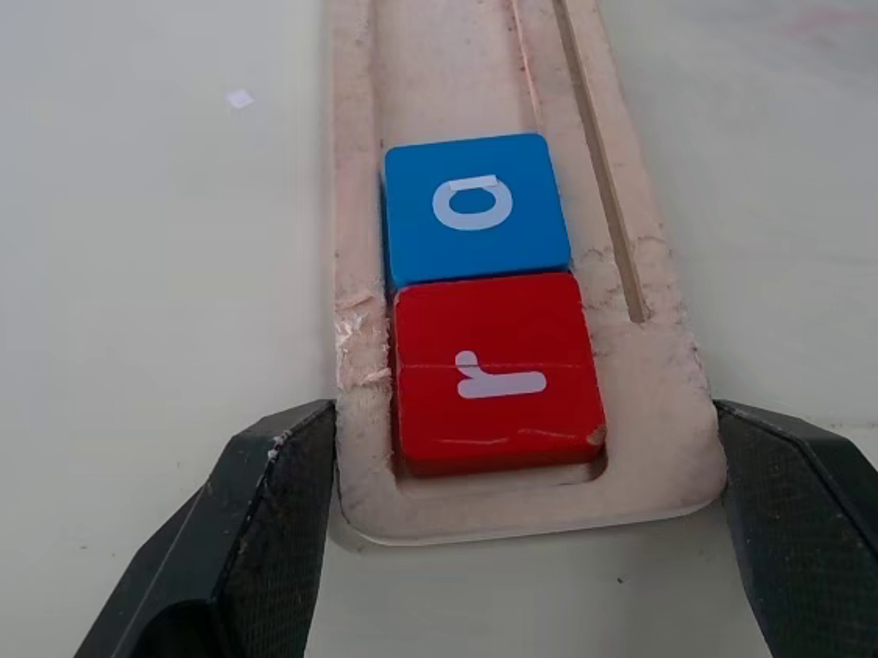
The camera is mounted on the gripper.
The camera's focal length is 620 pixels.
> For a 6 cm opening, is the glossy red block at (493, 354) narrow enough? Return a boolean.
true
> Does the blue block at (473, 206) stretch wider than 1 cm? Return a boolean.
true
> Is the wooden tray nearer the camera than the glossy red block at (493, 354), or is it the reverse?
the glossy red block
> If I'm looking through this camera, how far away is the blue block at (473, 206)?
11.0 cm
